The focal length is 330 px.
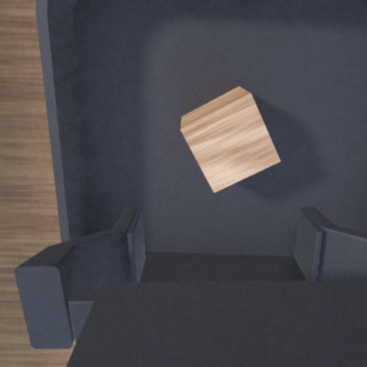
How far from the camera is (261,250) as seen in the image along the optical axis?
25.1 cm

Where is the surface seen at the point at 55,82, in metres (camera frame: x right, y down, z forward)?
(-0.066, -0.052, 0.172)

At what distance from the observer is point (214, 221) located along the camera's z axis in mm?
243

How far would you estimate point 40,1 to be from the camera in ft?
0.514

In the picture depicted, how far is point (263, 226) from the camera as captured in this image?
24.4 cm

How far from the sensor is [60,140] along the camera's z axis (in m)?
0.182

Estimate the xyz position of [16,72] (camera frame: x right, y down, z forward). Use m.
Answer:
(-0.105, -0.070, 0.209)

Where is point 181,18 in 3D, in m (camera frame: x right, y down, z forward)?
(-0.001, -0.097, 0.193)

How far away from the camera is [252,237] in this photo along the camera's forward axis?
24.7 cm

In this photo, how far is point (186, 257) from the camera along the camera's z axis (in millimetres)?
247

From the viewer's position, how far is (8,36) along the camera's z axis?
0.202 m

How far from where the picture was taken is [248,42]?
198mm
